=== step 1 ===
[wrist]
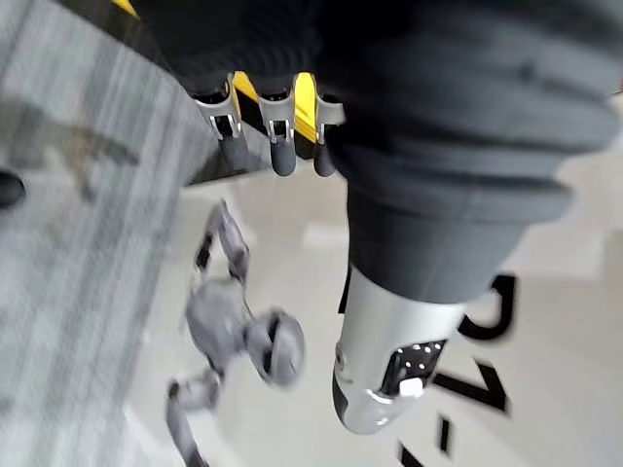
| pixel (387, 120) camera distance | 1.8 inches |
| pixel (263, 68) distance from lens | 2.9 inches |
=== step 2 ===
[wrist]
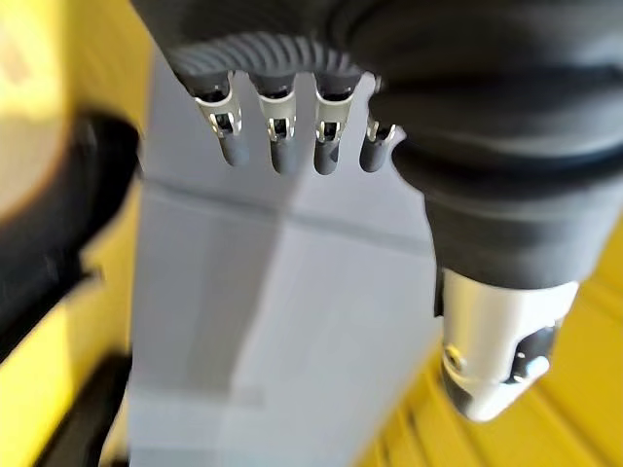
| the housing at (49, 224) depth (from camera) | 8.2 inches |
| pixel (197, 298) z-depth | 29.7 inches |
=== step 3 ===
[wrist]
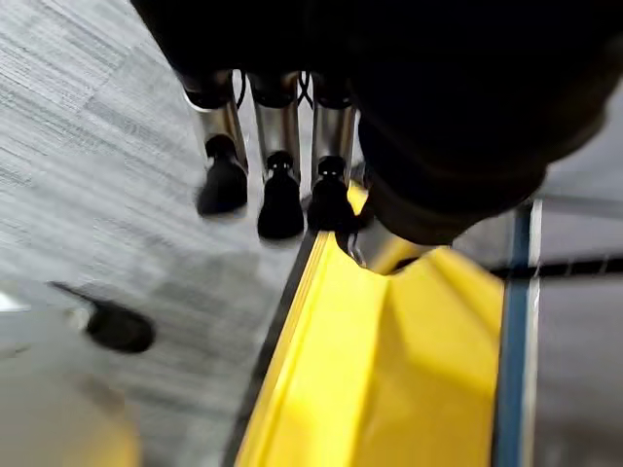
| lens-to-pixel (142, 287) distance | 19.1 inches |
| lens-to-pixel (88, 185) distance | 19.1 inches |
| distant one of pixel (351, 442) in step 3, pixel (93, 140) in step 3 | pixel (93, 140) in step 3 |
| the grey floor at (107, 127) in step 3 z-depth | 20.2 inches |
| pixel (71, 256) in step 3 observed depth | 17.8 inches |
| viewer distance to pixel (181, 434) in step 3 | 18.5 inches |
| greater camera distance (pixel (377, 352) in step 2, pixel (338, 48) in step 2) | pixel (377, 352) in step 2 |
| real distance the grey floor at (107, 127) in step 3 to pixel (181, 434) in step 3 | 20.8 inches |
